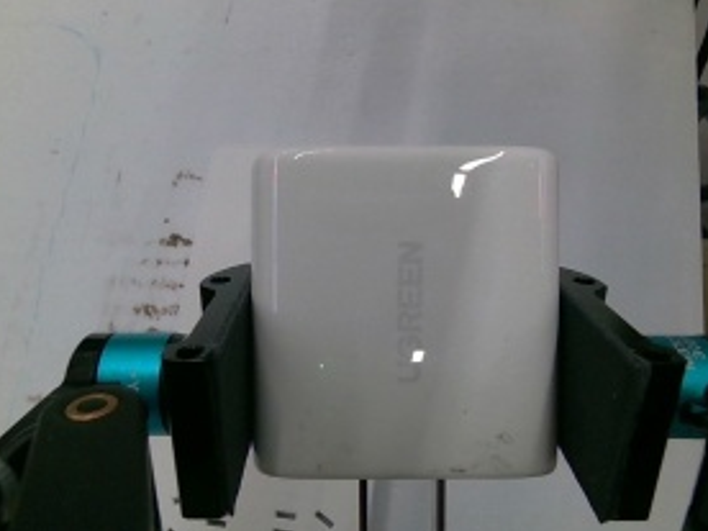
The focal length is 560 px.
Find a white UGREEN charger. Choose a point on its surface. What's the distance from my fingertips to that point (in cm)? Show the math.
Where the fingertips would meet: pixel (394, 337), depth ≈ 11.4 cm
White UGREEN charger: pixel (404, 234), depth ≈ 7.9 cm
Ahead = object depth - fingertip depth = 7.9 - 11.4 = -3.5 cm
Right of the fingertips ≈ -0.1 cm
Down from the fingertips ≈ -1.7 cm
Distance = √(ahead² + right² + down²) = √((-3.5)² + (-0.1)² + (-1.7)²) = 3.9 cm
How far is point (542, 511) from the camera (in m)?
0.225
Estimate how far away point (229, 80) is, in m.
0.285
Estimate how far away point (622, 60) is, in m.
0.272
